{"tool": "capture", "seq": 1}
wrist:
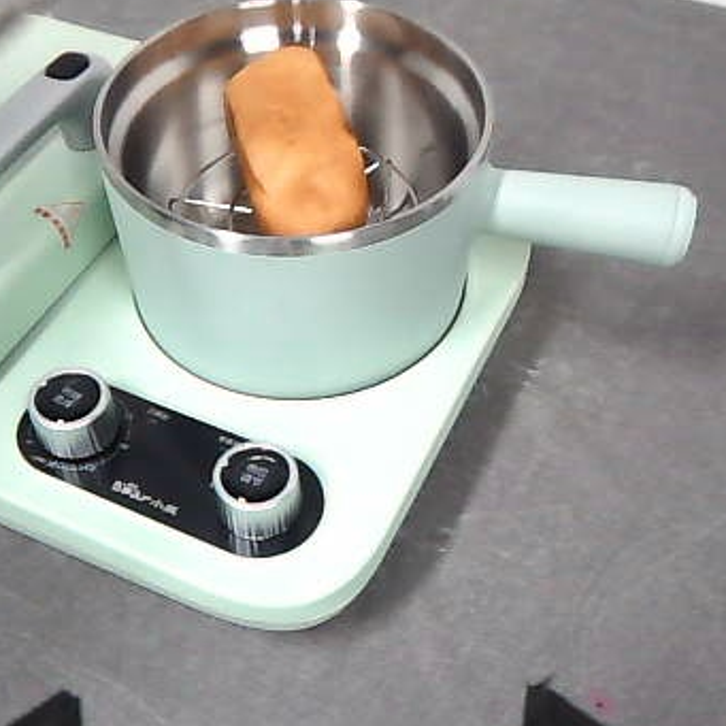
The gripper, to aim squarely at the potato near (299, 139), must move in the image up.
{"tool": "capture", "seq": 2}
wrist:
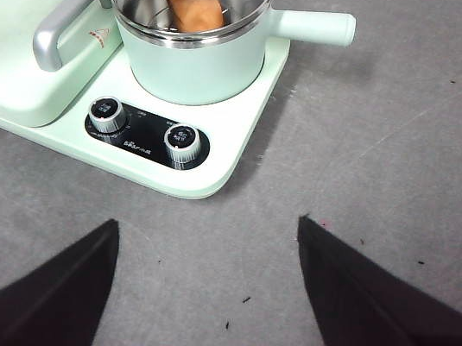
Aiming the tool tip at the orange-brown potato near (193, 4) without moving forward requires 0.5 in to the left and 2.2 in up.
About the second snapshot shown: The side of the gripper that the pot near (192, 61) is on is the left.
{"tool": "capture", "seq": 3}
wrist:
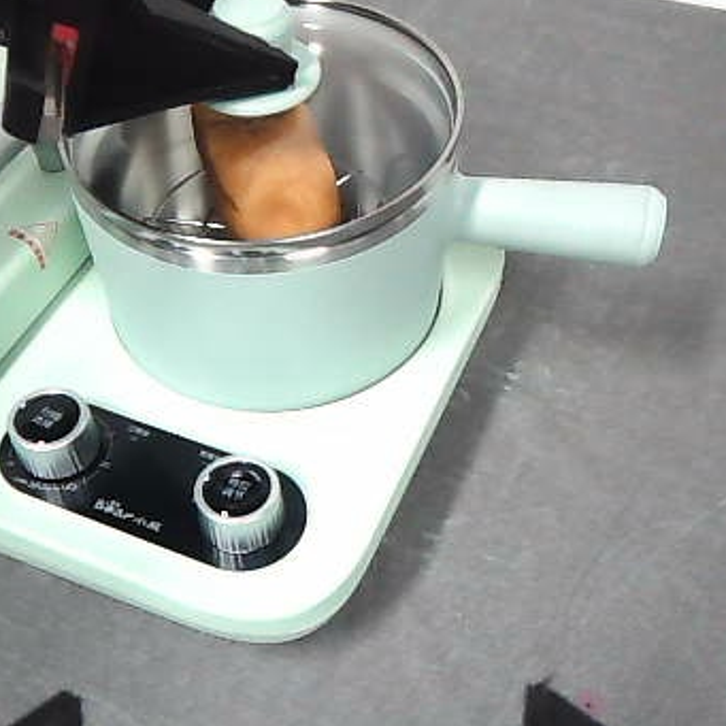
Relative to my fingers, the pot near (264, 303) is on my left.
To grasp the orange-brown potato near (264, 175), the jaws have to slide left.
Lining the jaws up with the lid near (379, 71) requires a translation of 1.3 in to the right and 3.5 in up.
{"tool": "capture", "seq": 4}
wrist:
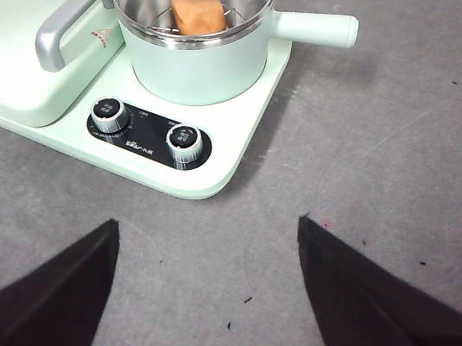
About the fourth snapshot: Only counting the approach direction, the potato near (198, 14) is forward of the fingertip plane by 11.5 in.
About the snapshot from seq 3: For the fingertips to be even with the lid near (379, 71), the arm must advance 13.4 in.
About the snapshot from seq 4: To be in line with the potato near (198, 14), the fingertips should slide 0.4 in to the left.
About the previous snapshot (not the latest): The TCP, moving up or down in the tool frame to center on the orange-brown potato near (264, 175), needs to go 2.0 in up.
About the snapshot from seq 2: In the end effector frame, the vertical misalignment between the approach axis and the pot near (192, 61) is 0.3 in up.
